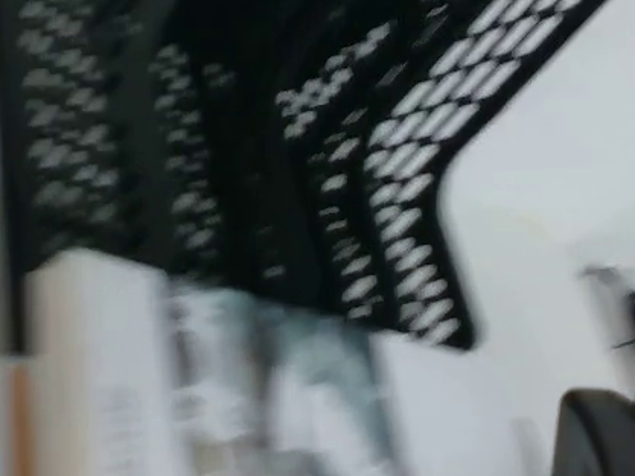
is pixel (x=57, y=206) nearer to camera compared to pixel (x=355, y=143)
True or false? true
Identify the one closer to the camera: pixel (x=37, y=122) or pixel (x=3, y=452). pixel (x=3, y=452)
Can you tell how far pixel (x=331, y=350) is from the camera? 303 millimetres
What's the camera's distance to pixel (x=90, y=180)? 375 millimetres
How far is pixel (x=468, y=458) from where the picture was taken? 355 millimetres
Say how far pixel (x=468, y=458) is from pixel (x=3, y=452). 178 millimetres
How far is it from pixel (x=331, y=350) over to pixel (x=90, y=180)? 137 millimetres
